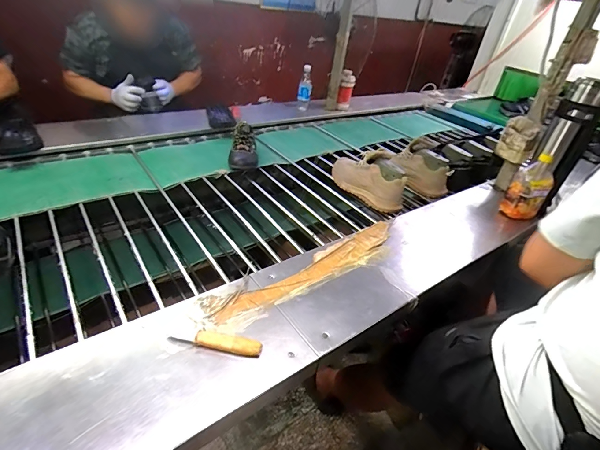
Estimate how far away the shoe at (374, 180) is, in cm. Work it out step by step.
Opposite edges: (332, 178), (407, 178)
Real size across the line of sight ≈ 24.4 cm
Size in pixels = 407 - 332 = 75 px
Focal length ≈ 350 px
Depth = focal length × real size / size in pixels = 350 × 24.4 / 75 = 113.9 cm
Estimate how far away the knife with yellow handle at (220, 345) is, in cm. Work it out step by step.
Opposite edges: (170, 335), (260, 353)
Real size across the line of sight ≈ 15.7 cm
Size in pixels = √((260 - 170)² + (353 - 335)²) = 92 px
Depth = focal length × real size / size in pixels = 350 × 15.7 / 92 = 59.7 cm
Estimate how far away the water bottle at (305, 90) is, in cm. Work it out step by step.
Opposite edges: (309, 64), (301, 110)
Real size across the line of sight ≈ 23.6 cm
Size in pixels = √((309 - 301)² + (110 - 64)²) = 47 px
Depth = focal length × real size / size in pixels = 350 × 23.6 / 47 = 175.7 cm
